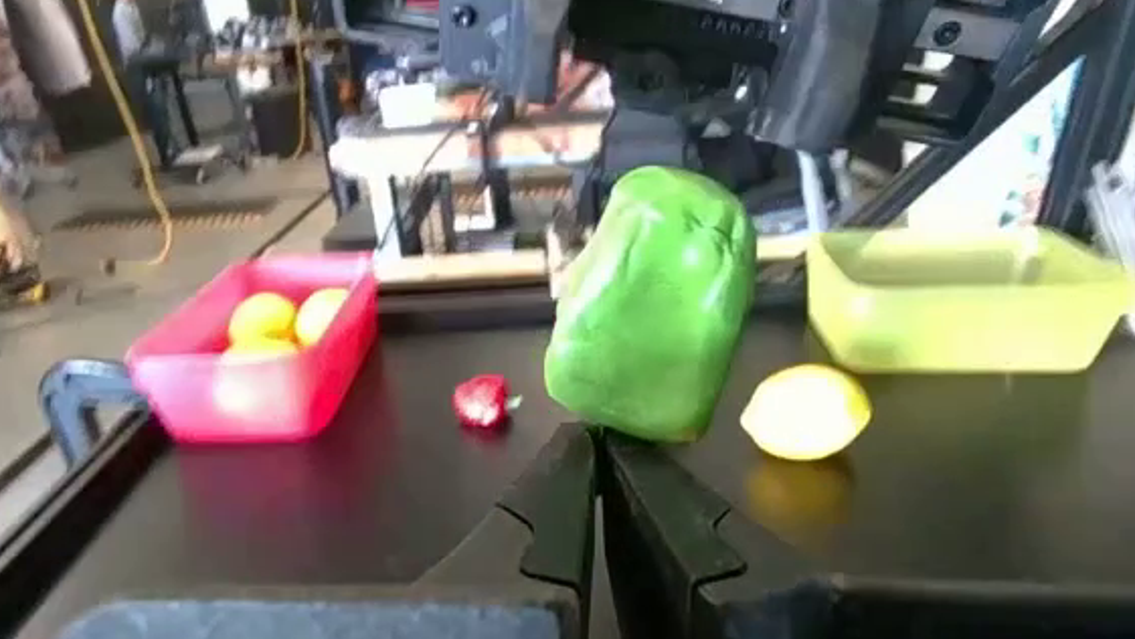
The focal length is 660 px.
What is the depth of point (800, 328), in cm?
53.8
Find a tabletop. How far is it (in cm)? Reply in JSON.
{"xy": [395, 478], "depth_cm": 39.7}
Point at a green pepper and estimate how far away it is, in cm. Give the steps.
Position in the image: (654, 300)
Edges: (611, 428), (693, 172)
Size in the image = √((693 − 611)² + (428 − 172)²) = 269 px
Actual size ≈ 4.1 cm
Distance from the camera = focal length × actual size ÷ size in the image = 660 × 4.1 ÷ 269 = 10.1 cm
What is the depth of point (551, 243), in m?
0.706
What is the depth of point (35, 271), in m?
3.310
